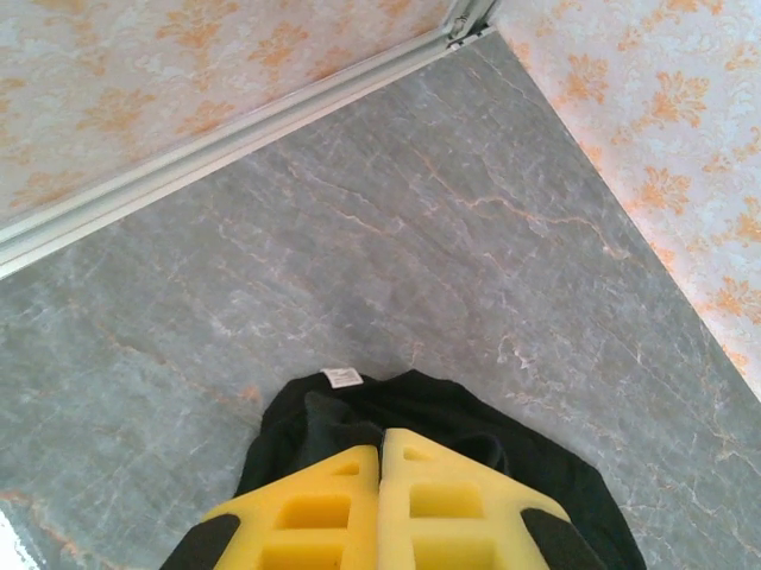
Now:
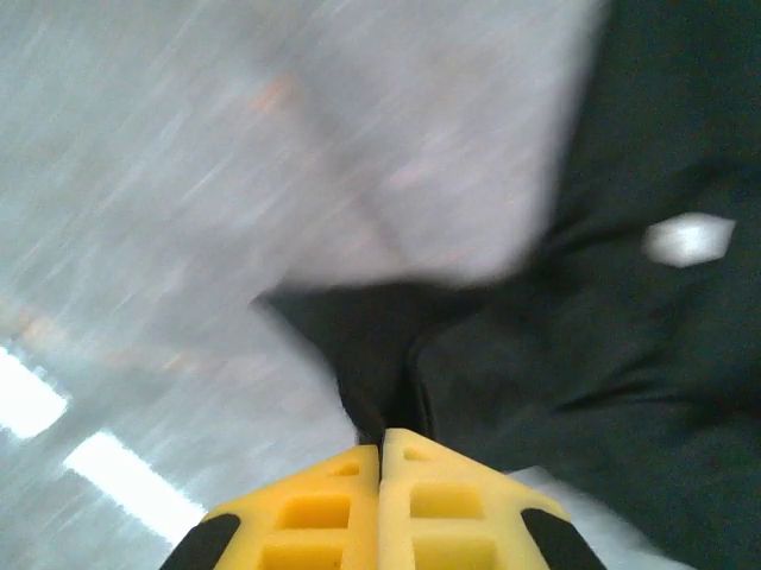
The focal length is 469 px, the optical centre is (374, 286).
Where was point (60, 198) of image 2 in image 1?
[106, 456]
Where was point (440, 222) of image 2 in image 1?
hidden
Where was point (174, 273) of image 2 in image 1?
[166, 508]
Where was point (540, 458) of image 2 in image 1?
out of view
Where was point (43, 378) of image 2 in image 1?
out of view
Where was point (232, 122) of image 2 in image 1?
[220, 409]
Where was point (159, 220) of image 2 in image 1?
[164, 471]
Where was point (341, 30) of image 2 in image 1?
[297, 351]
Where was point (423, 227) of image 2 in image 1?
hidden
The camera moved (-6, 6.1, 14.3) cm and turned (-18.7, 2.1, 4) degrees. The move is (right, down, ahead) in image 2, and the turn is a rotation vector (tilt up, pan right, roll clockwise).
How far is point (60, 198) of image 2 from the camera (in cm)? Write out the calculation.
In image 1: (106, 456)
Lens distortion: small
Corrected for the turn = (106, 456) rotated by (18.7, -2.1, -4) degrees = (108, 316)
Parallax in y = 316 - 198 = 118 px
Pixels from centre = 316 - 286 = 30 px
Depth = (focal length * move down - pixels from centre * move ahead) / parallax = (469 * 6.1 - 30 * 14.3) / 118 = (2860.9 - 429) / 118 = 2431.9 / 118 = 20.6 cm
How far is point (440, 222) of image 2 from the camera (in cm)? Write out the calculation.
In image 1: hidden, so can't triangulate
Estimated depth: about 25.5 cm
